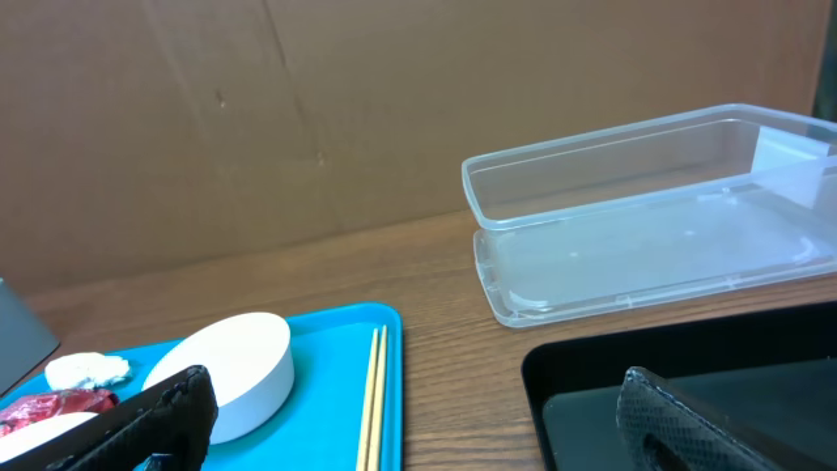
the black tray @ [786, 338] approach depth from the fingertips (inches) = 6
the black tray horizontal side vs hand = right
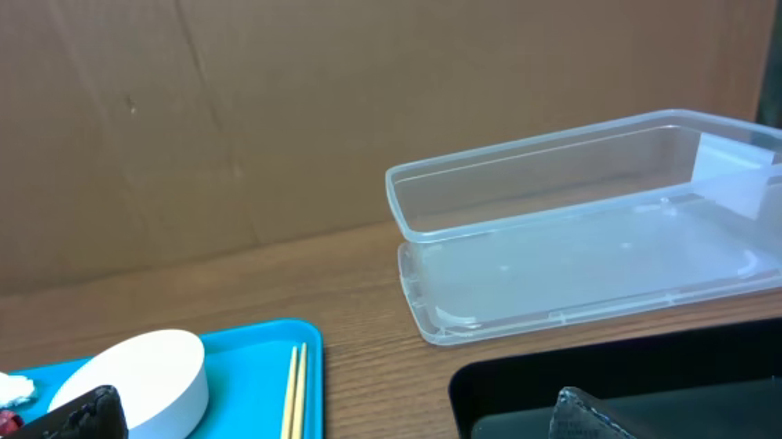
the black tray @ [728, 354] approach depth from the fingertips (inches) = 6
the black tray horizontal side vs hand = right
